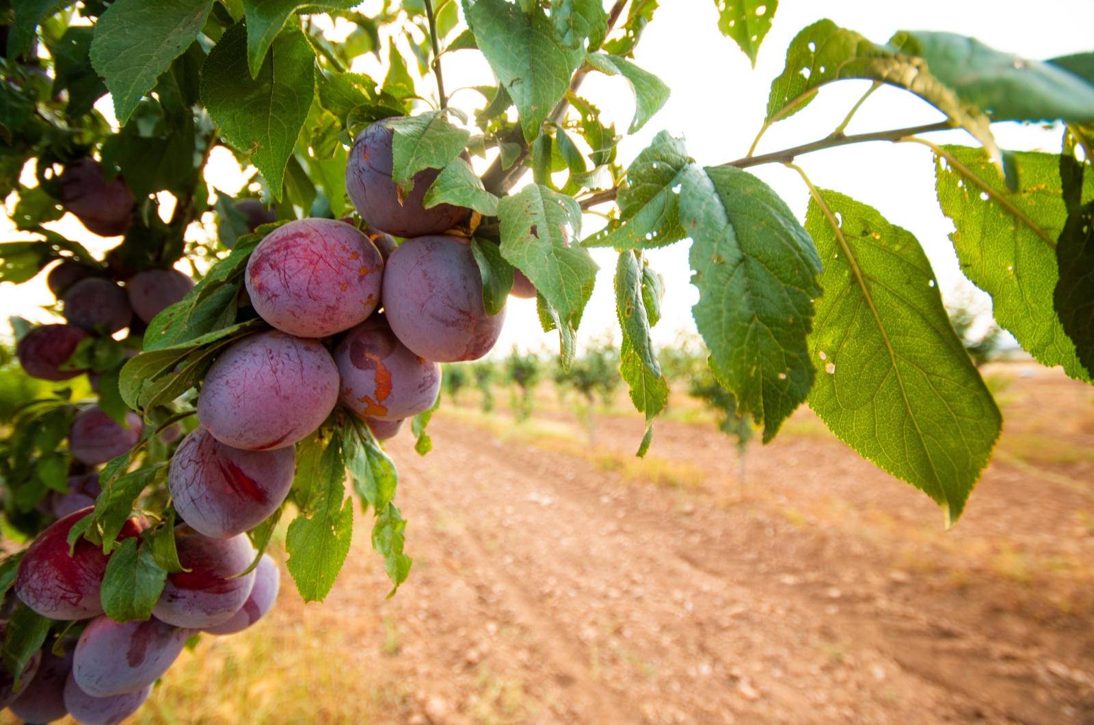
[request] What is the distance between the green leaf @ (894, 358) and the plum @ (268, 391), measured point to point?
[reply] About 7.4 inches
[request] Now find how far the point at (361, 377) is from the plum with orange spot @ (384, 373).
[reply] About 0.3 inches
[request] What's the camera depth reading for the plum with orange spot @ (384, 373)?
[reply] About 8.2 inches
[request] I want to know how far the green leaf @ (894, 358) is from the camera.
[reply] About 7.5 inches
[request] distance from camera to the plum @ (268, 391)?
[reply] About 7.4 inches
